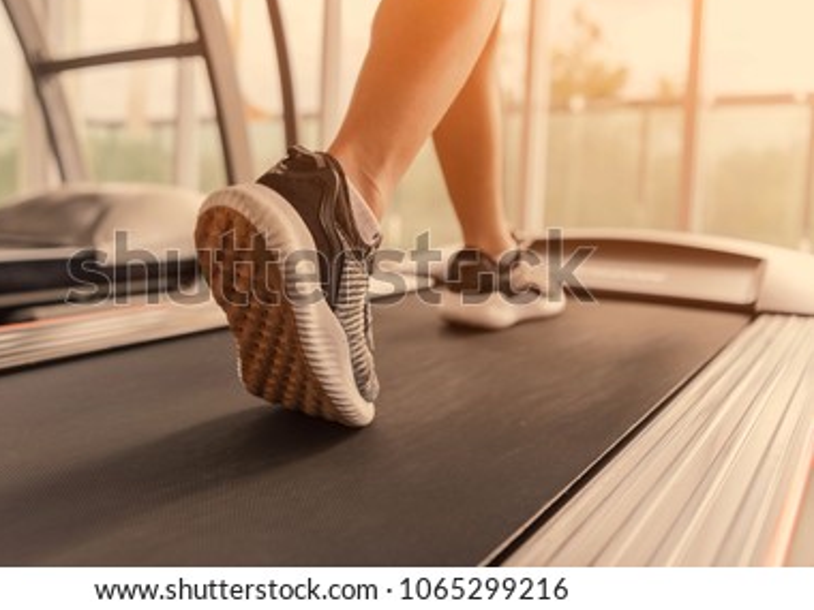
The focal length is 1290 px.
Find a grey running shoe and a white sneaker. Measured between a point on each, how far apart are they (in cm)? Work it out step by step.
Grey running shoe: pixel (294, 287), depth ≈ 128.1 cm
White sneaker: pixel (498, 290), depth ≈ 192.0 cm
Difference across the image ≈ 28.5 cm
Depth difference = 192.0 - 128.1 = 63.9 cm
Straight-line distance = sqrt(difference across the image^2 + depth difference^2) = sqrt(28.5^2 + 63.9^2) = 70.0 cm
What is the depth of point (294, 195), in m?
1.310
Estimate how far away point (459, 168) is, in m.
1.829
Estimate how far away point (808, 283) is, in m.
2.158
